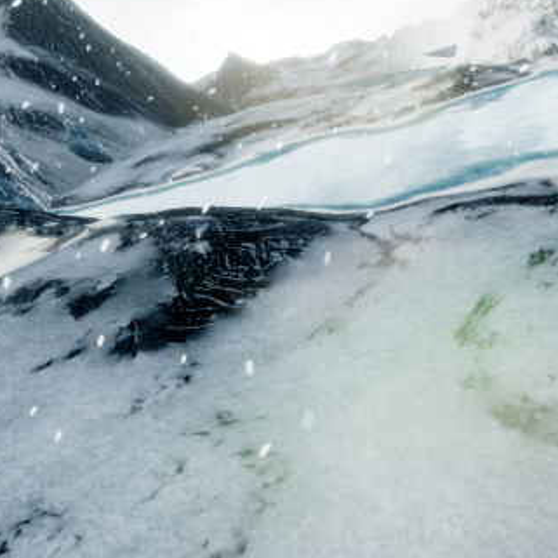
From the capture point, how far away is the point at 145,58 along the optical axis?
33.7m

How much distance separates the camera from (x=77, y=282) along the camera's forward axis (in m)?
7.36

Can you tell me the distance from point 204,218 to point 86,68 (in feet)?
80.6

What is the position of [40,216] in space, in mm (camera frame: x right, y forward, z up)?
(-4576, 11963, 1337)

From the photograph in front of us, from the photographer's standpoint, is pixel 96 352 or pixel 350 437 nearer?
pixel 350 437

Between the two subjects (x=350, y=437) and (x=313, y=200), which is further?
(x=313, y=200)

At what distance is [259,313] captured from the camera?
6.04m

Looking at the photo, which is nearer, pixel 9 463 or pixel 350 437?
pixel 350 437

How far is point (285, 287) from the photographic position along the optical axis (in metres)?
6.37

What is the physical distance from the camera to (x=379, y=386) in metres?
4.01

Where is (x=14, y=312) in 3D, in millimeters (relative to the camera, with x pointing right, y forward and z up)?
(-2997, 7314, -310)

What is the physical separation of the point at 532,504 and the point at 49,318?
18.4 feet

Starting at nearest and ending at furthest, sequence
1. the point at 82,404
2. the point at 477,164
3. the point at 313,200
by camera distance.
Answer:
the point at 82,404 → the point at 477,164 → the point at 313,200

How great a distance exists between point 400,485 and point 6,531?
241 cm

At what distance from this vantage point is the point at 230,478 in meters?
3.69

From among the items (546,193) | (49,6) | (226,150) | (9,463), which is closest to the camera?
(9,463)

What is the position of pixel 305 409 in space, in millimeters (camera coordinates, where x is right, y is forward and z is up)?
(214, 4101, -887)

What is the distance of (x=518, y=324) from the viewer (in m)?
3.86

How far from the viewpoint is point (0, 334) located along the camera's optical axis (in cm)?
691

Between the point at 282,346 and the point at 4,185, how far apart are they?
1580 centimetres

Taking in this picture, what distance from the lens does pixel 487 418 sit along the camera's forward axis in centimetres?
327

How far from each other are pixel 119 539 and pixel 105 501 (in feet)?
1.30

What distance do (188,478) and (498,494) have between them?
1.91m
